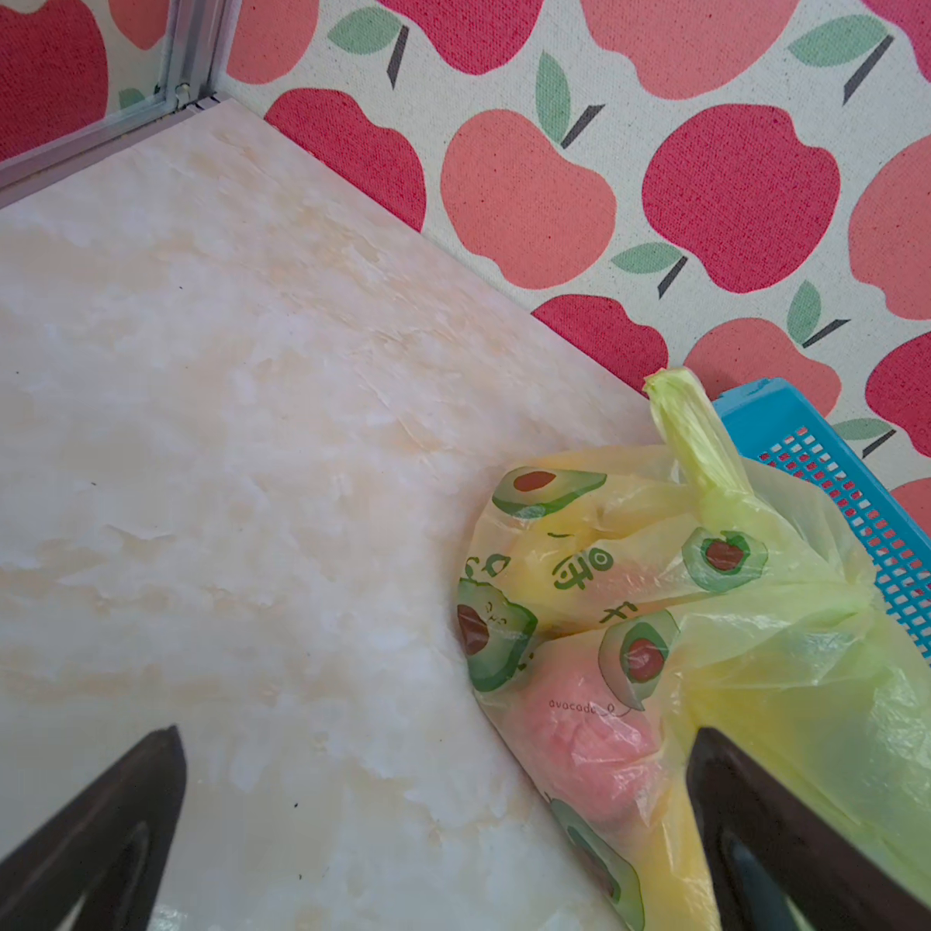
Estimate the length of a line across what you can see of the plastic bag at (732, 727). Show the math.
Physical span ≈ 17.2 cm
Opposite edges: (567, 835), (894, 623)
Span in the image = √((894 - 567)² + (835 - 623)²) = 390 px
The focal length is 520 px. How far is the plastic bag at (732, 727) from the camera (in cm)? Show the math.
Depth = focal length × physical span / span in the image = 520 × 17.2 / 390 = 22.9 cm
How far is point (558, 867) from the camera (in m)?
0.248
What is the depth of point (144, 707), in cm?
19.9
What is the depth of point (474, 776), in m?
0.252
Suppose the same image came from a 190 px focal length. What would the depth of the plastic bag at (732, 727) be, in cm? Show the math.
Depth = focal length × physical span / span in the image = 190 × 17.2 / 390 = 8.4 cm
